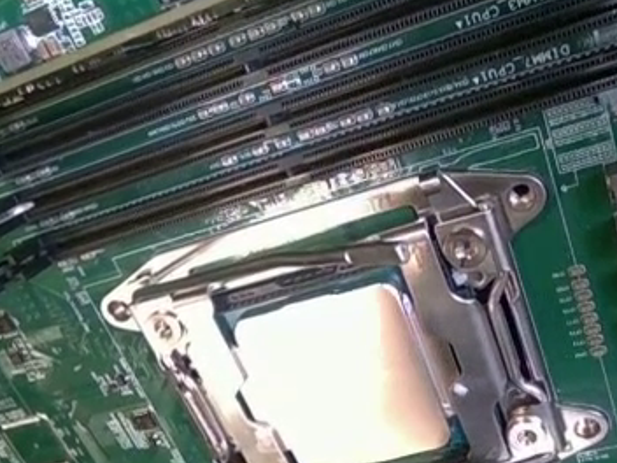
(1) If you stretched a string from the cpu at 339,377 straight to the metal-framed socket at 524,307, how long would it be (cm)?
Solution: My estimate is 4.2 cm.
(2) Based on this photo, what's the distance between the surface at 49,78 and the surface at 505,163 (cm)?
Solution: 8.3 cm or so.
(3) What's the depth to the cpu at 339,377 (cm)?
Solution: It's roughly 14.7 cm from the lens.
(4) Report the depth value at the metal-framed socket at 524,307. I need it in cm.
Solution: Its depth is about 13.5 cm.
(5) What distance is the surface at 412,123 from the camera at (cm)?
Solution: Looks like 12.9 cm.
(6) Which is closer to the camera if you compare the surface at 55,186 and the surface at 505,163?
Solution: That's the surface at 505,163.
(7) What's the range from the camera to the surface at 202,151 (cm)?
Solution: The depth is 14.2 cm.
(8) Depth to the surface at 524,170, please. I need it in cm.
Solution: 12.8 cm or so.
